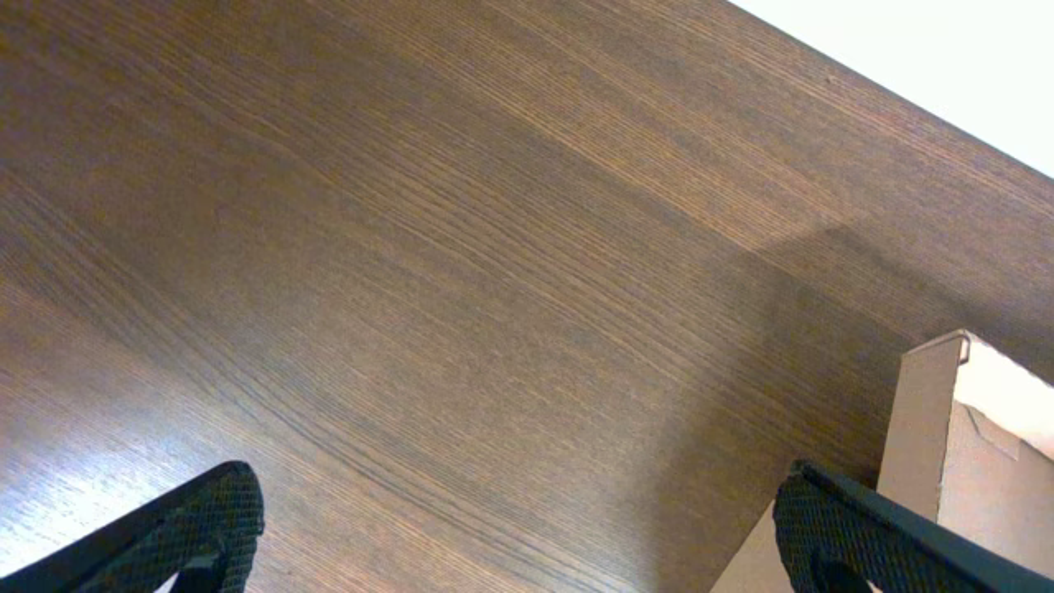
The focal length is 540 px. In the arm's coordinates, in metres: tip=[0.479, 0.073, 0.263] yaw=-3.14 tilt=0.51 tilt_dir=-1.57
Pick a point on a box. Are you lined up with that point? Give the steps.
Box: pixel (967, 466)
Spot straight below the gripper: (527, 367)
Gap right in the image ≈ 0.256 m
Gap up in the image ≈ -0.050 m
Image right, in the arm's axes = (cos(yaw), sin(yaw)) = (cos(-3.14), sin(-3.14)) = (-1.000, -0.002)
Image up, in the arm's axes = (-sin(yaw), cos(yaw)) = (0.002, -1.000)
Move = gap right × image right + gap up × image up = 0.256 × (-1.000, -0.002) + (-0.050) × (0.002, -1.000) = (-0.256, 0.049) m
Goal = tip + move = (0.479, 0.073) + (-0.256, 0.049) = (0.223, 0.122) m
Distance to move = √((-0.256)² + 0.049²) = 0.261 m
Lined up (within 0.02 m)? 0.261 ≥ 0.02, so no
